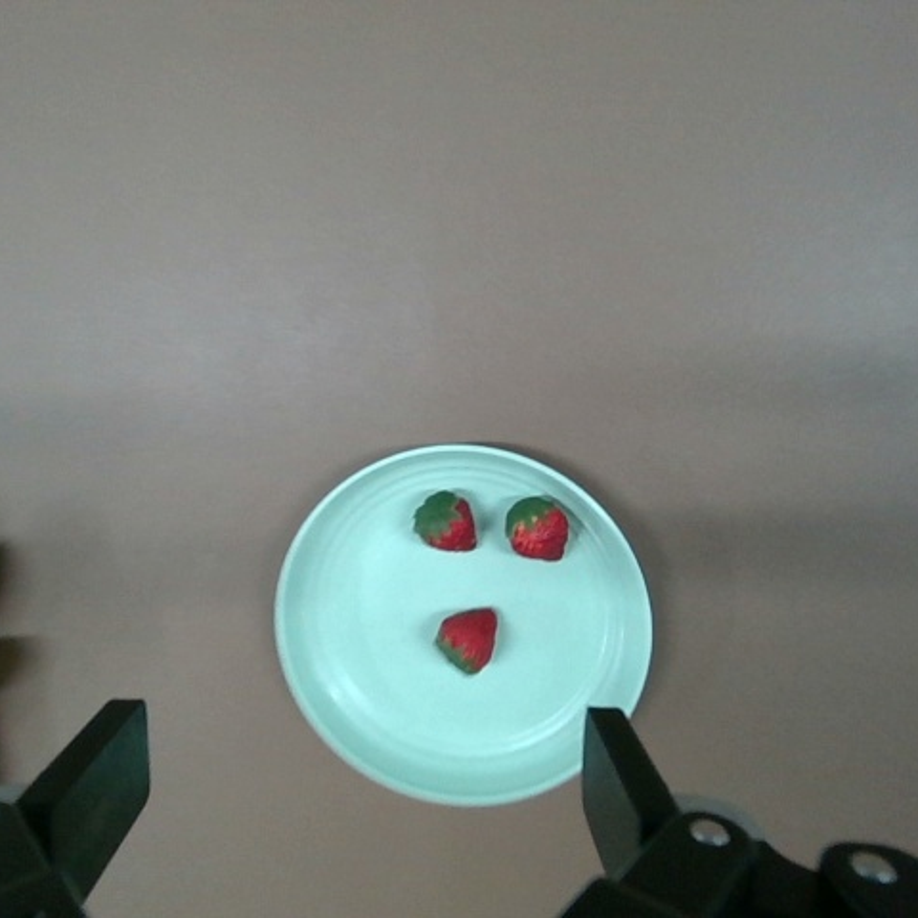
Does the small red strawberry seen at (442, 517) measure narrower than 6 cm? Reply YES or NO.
YES
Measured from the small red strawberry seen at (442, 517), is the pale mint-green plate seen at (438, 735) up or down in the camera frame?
down
